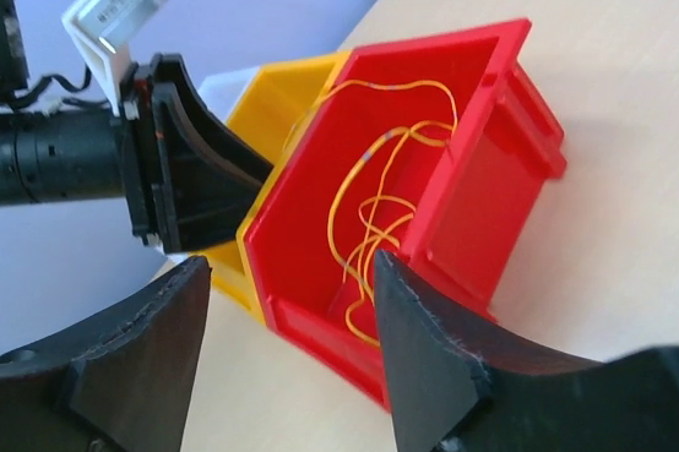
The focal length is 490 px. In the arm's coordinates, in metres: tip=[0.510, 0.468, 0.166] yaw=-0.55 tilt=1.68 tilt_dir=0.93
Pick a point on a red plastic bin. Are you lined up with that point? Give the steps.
Red plastic bin: pixel (472, 189)
Where the gripper would land if lowered straight down: (484, 407)
Offset right in the image: about 0.043 m (as if seen from straight overhead; perspective puts the point's pixel left of the landing spot)
Offset up in the image: about 0.064 m
Image right, in the arm's axes = (cos(yaw), sin(yaw)) = (cos(-0.55), sin(-0.55)) = (0.853, -0.523)
Image up, in the arm's axes = (-sin(yaw), cos(yaw)) = (0.523, 0.853)
Move = offset right * image right + offset up * image up = 0.043 * (0.853, -0.523) + 0.064 * (0.523, 0.853) = (0.070, 0.032) m
Goal = tip + move = (0.510, 0.468) + (0.070, 0.032) = (0.580, 0.500) m
Distance to move = sqrt(0.070^2 + 0.032^2) = 0.077 m
Lined up (within 0.02 m)? 0.077 >= 0.02, so no
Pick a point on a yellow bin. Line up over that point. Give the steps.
Yellow bin: pixel (278, 99)
Where the gripper would land if lowered straight down: (484, 407)
Offset right in the image: about -0.075 m
Offset up in the image: about 0.259 m
Image right, in the arm's axes = (cos(yaw), sin(yaw)) = (cos(-0.55), sin(-0.55)) = (0.853, -0.523)
Image up, in the arm's axes = (-sin(yaw), cos(yaw)) = (0.523, 0.853)
Move = offset right * image right + offset up * image up = -0.075 * (0.853, -0.523) + 0.259 * (0.523, 0.853) = (0.071, 0.260) m
Goal = tip + move = (0.510, 0.468) + (0.071, 0.260) = (0.581, 0.728) m
Distance to move = sqrt(0.071^2 + 0.260^2) = 0.270 m
Already lined up (within 0.02 m)? 0.270 >= 0.02, so no
